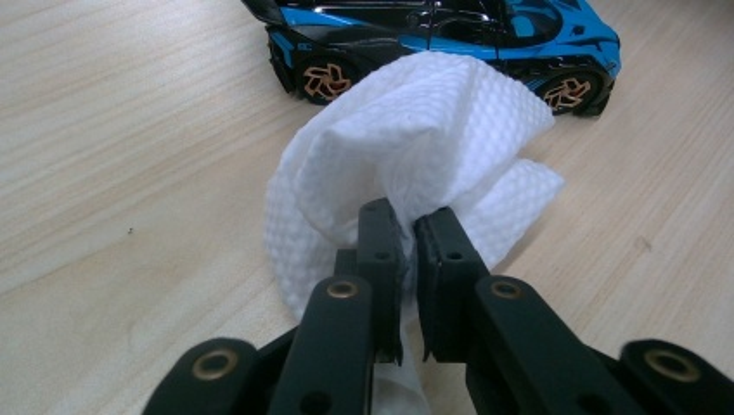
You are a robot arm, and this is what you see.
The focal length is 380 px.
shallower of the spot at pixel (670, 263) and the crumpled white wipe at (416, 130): The crumpled white wipe at (416, 130).
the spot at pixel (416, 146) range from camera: 0.077 m.
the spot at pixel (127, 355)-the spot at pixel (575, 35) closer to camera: The spot at pixel (127, 355).
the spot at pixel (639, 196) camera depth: 0.137 m.
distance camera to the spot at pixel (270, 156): 0.127 m.
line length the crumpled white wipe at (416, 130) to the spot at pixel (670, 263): 0.110 m.
